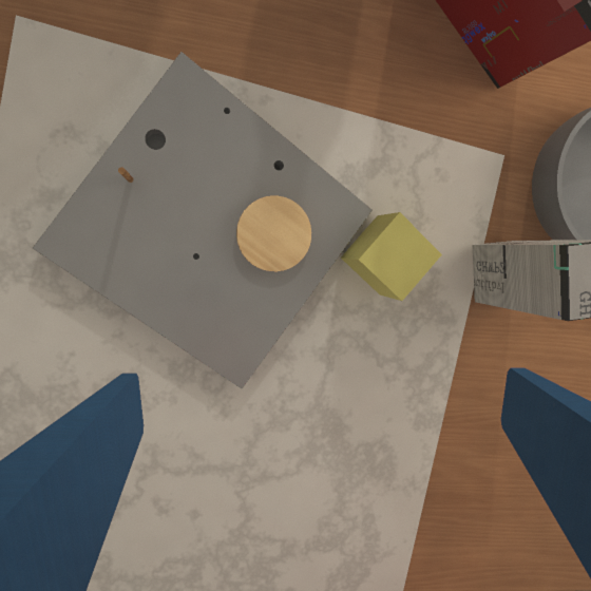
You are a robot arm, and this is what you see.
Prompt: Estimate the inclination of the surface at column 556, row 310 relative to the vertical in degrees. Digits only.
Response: 0

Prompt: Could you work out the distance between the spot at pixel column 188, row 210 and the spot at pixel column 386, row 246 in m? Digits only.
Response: 0.139

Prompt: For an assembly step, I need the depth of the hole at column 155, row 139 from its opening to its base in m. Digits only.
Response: 0.015

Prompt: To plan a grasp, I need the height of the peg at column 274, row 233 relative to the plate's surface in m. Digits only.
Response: 0.007

